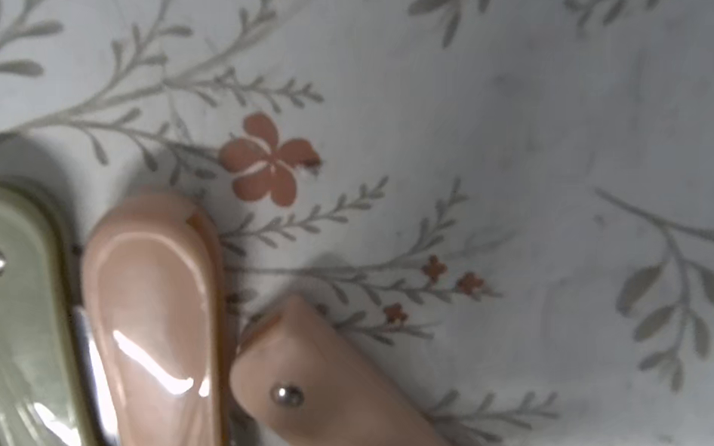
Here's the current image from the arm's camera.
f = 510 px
depth of the flowered tablecloth @ (709, 43) = 0.07 metres.
depth of point (622, 334) = 0.09 metres.
depth of point (315, 349) = 0.08 metres.
depth of point (266, 429) = 0.10 metres.
depth of point (635, 155) = 0.08 metres.
depth of point (569, 229) = 0.08 metres.
